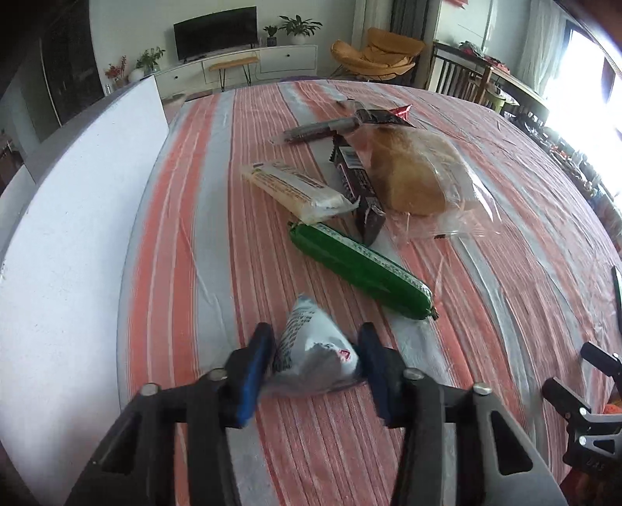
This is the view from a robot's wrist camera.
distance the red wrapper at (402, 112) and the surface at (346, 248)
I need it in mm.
233 mm
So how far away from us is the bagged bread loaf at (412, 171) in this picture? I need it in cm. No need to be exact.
14 cm
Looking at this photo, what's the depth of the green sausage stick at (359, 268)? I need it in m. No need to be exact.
0.13 m
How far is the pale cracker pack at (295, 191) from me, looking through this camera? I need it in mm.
150 mm
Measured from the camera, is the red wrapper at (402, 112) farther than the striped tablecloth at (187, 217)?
yes
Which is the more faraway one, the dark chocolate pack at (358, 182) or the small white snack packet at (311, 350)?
the dark chocolate pack
